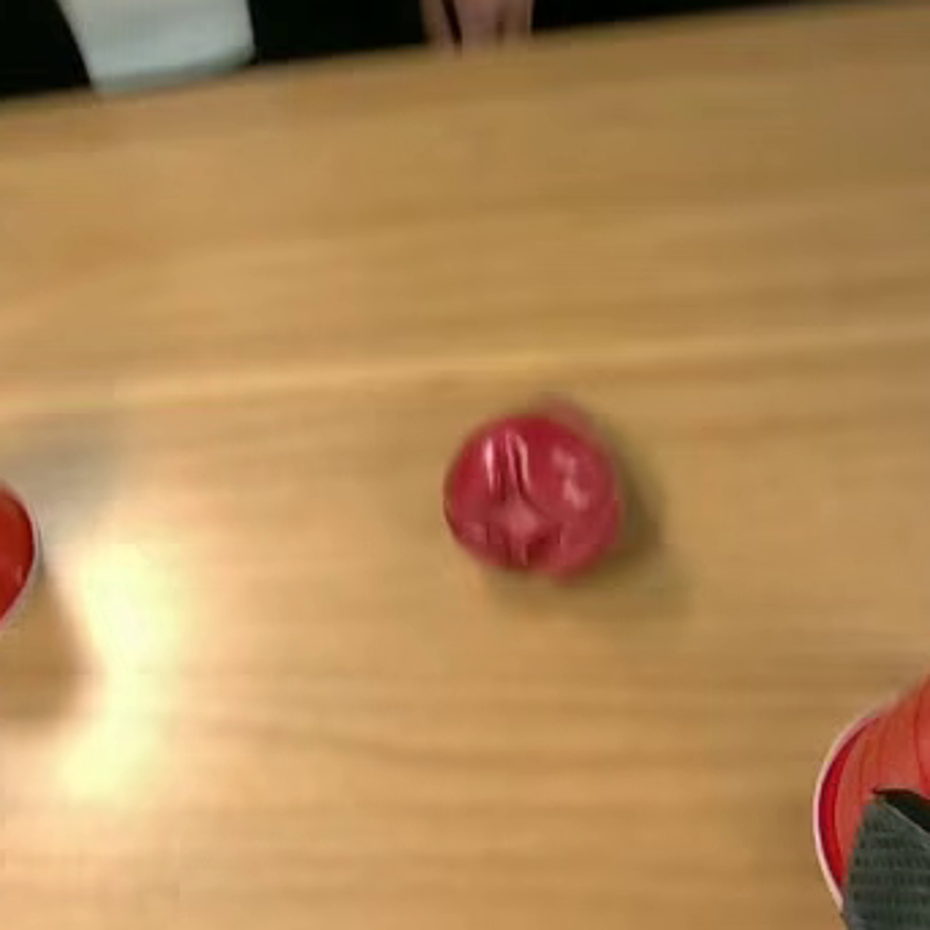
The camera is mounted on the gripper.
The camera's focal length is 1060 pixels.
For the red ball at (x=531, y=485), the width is 6.1cm.
